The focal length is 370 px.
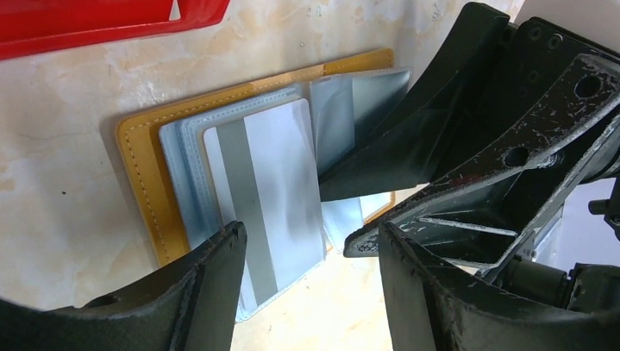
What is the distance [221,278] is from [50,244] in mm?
58

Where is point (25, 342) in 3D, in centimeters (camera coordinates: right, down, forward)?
(-3.0, 1.8, 3.8)

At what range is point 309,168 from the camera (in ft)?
0.575

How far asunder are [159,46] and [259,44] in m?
0.043

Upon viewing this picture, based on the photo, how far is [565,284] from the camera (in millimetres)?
430

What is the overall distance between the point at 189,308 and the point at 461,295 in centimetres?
5.8

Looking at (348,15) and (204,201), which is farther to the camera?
(348,15)

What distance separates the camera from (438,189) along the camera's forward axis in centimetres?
15.5

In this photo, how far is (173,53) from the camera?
0.134 metres

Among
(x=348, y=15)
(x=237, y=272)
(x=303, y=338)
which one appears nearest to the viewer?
(x=237, y=272)

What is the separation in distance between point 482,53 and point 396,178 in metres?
0.075

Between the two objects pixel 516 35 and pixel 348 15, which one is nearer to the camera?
pixel 516 35

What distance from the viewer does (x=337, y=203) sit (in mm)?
203

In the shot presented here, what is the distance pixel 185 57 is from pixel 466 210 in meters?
0.136

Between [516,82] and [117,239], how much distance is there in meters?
0.181

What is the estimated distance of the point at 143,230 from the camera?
0.137 metres

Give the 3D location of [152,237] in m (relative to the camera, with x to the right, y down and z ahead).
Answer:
(-0.060, 0.023, 0.140)

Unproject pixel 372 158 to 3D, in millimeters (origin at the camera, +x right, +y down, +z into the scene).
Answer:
(32, -9, 190)

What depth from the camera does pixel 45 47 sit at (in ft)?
0.269

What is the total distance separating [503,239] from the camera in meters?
0.176

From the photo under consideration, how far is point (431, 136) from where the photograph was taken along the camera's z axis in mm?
197

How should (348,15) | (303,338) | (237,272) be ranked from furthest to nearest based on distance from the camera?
(303,338) > (348,15) > (237,272)

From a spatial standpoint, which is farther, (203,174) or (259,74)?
(259,74)
